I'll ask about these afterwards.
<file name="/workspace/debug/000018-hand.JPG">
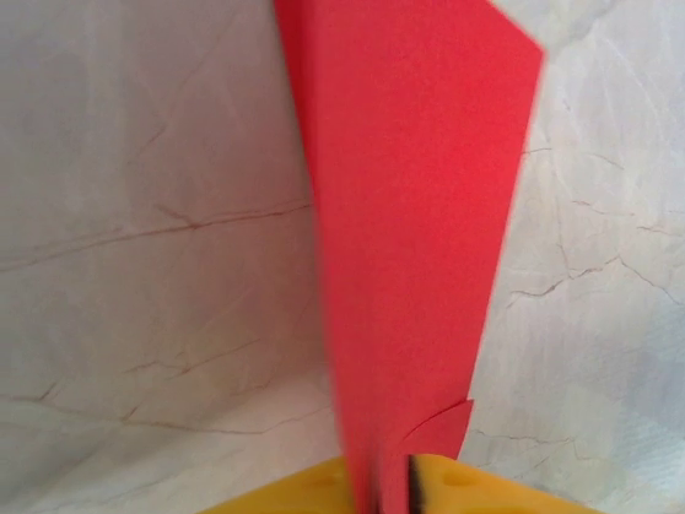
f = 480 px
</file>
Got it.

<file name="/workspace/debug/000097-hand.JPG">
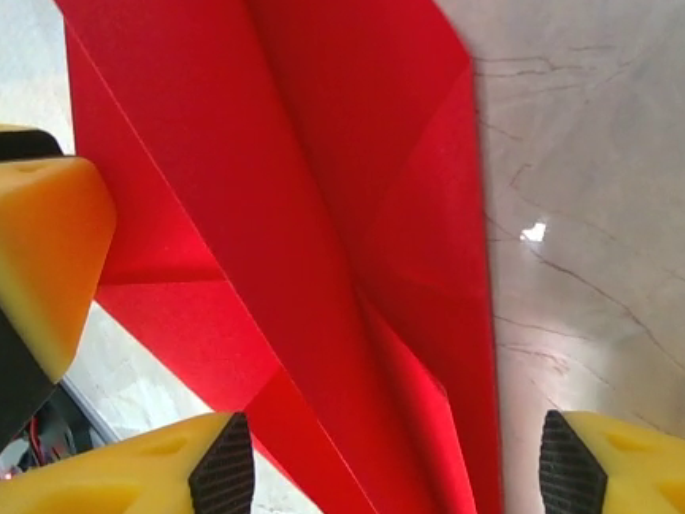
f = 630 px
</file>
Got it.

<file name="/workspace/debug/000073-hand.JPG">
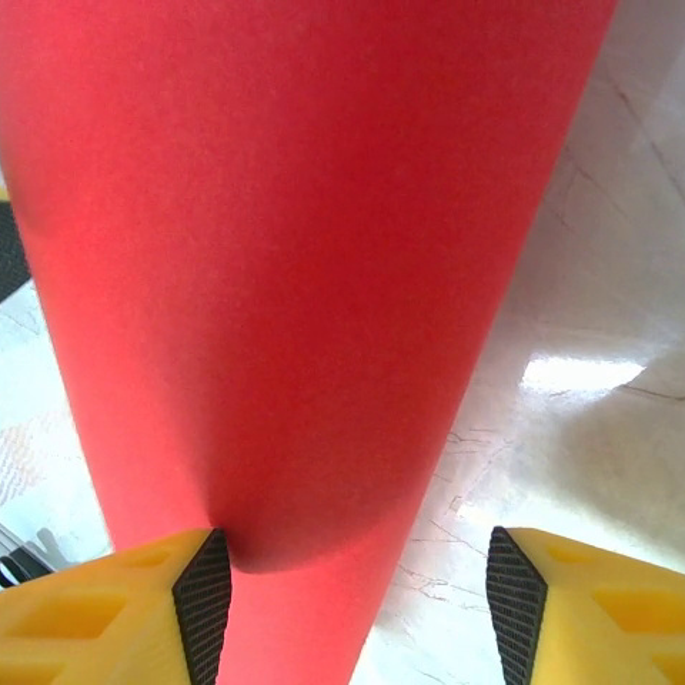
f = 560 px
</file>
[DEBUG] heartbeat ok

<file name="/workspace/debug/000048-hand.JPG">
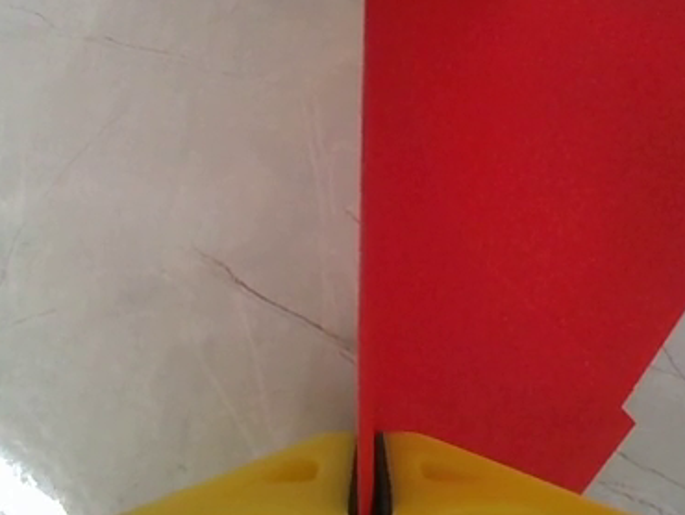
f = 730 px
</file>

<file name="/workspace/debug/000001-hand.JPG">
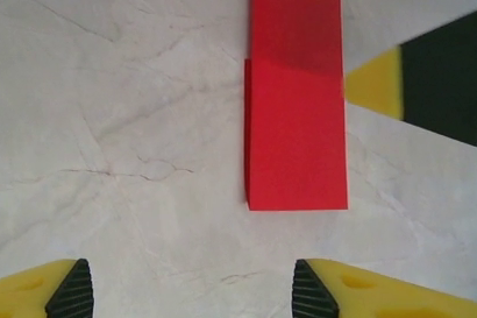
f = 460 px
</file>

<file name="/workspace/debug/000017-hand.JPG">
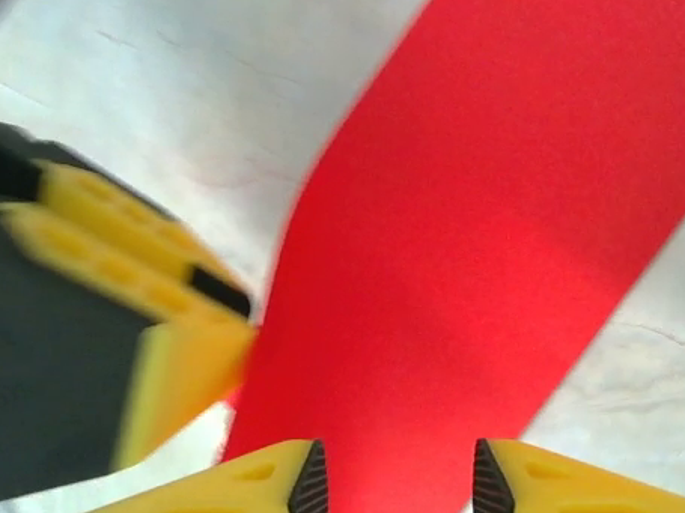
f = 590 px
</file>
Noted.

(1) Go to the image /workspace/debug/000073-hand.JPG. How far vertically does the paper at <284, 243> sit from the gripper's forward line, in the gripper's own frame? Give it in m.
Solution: Up by 0.055 m
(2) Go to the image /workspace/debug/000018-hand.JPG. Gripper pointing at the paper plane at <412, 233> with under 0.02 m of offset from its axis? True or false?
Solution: False
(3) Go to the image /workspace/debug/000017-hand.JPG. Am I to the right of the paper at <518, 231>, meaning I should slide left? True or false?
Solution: False
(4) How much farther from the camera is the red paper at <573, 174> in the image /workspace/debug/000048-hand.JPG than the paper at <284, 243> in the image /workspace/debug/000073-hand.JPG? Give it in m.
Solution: 0.051 m
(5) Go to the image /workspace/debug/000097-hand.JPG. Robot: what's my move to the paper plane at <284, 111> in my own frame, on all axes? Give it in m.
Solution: Left by 0.022 m; up by 0.035 m; forward by 0.051 m
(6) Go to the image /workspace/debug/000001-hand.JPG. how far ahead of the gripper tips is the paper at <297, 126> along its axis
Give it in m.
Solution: 0.205 m
